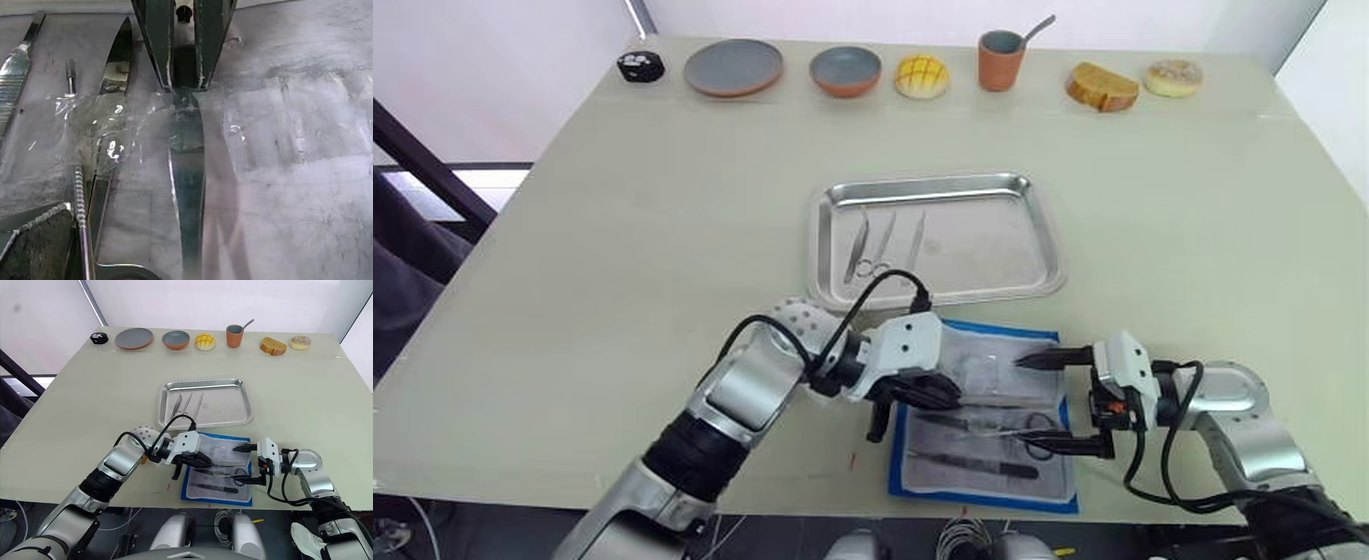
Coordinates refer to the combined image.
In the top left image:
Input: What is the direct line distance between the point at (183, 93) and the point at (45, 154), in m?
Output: 0.043 m
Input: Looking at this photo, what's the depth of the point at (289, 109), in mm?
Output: 125 mm
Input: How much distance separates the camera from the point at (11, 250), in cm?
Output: 7.0 cm
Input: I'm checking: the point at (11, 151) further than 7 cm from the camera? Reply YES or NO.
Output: YES
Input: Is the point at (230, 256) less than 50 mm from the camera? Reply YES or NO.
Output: NO
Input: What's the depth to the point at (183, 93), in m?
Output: 0.134 m
